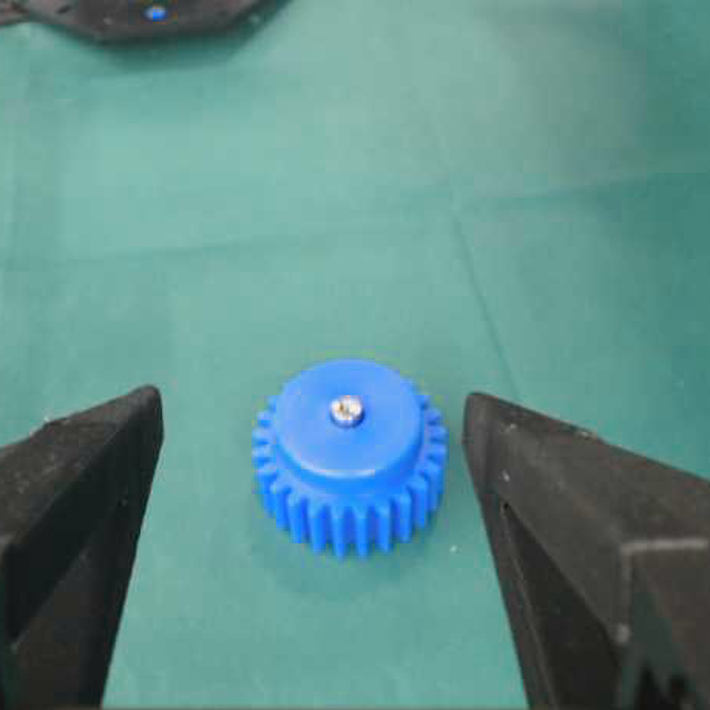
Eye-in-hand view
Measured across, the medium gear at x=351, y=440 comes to 7.7 centimeters.
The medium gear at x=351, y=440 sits 39.0 centimeters from the camera.
